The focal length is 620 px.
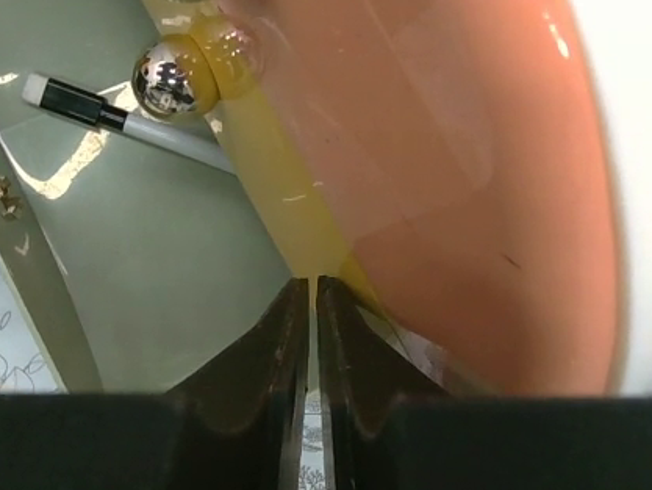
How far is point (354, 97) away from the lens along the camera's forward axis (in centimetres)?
9.0

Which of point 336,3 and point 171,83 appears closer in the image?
point 336,3

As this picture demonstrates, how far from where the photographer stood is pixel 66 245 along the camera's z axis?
24.6 centimetres

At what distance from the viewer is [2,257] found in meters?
0.19

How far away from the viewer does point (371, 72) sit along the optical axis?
8.2 centimetres

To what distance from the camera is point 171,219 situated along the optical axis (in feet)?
0.86

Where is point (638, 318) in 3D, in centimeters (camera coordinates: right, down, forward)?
(3.9, 0.9, 7.6)

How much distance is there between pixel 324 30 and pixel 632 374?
0.208 feet

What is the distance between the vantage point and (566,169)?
0.214 ft

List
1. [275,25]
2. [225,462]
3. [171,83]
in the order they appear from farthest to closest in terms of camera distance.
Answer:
[171,83], [275,25], [225,462]

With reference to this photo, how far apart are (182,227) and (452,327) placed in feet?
0.59

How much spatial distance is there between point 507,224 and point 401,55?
2.4 cm

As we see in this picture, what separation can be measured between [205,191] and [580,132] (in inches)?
8.62

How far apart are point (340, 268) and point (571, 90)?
0.269 feet

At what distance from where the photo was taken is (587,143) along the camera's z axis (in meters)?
0.06

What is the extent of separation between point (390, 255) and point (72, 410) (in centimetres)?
8.0

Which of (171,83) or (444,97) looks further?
(171,83)

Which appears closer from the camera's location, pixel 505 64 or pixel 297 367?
pixel 505 64

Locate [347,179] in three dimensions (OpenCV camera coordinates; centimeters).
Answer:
(0.4, -1.2, 10.8)

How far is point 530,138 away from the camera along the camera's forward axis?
0.212ft

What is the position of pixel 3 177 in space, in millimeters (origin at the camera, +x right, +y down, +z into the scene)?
(-118, -25, 221)

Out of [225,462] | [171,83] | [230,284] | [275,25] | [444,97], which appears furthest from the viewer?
[230,284]

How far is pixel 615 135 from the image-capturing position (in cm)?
6.3
